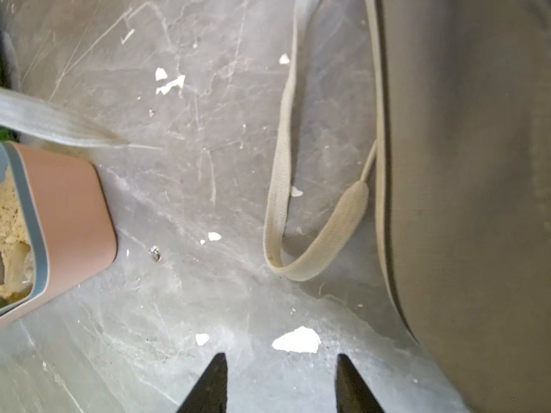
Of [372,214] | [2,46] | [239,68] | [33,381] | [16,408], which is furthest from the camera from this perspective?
[16,408]

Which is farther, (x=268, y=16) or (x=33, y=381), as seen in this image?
(x=33, y=381)

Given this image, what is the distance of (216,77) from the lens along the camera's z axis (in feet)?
0.466

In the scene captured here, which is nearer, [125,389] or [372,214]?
[372,214]

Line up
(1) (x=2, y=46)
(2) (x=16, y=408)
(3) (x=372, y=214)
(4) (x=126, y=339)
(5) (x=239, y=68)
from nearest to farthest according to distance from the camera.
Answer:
1. (3) (x=372, y=214)
2. (5) (x=239, y=68)
3. (4) (x=126, y=339)
4. (1) (x=2, y=46)
5. (2) (x=16, y=408)

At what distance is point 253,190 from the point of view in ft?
0.444

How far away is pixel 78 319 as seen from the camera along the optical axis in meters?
0.220

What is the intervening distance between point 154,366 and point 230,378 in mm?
66

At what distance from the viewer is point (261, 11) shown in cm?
12.8

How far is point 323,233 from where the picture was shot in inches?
4.70

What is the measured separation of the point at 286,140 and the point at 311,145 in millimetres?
13

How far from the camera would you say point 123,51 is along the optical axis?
17.4 cm

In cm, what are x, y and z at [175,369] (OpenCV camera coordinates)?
(-6.6, 10.0, 17.0)

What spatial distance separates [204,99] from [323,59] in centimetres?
6.7

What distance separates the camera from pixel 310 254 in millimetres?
123

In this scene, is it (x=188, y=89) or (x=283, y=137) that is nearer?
(x=283, y=137)

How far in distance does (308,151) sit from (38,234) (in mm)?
152

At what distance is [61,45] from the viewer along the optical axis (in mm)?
205

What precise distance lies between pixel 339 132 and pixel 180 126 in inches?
3.69

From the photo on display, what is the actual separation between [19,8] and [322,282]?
32.3cm

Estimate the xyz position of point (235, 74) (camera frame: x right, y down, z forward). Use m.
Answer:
(-0.020, -0.062, 0.136)

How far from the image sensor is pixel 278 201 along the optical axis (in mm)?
129

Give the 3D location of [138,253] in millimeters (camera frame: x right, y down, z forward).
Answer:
(-94, 30, 179)
